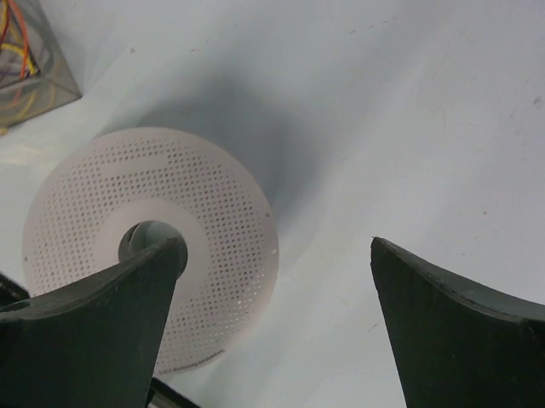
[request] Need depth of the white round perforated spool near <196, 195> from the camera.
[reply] 25.9 centimeters.
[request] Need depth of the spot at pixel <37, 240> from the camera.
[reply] 25.2 centimeters.
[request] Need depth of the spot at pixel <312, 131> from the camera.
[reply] 32.8 centimeters.
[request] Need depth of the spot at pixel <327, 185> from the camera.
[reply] 33.3 centimeters.
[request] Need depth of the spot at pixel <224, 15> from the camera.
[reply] 31.7 centimeters.
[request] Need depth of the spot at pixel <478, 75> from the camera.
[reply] 33.5 centimeters.
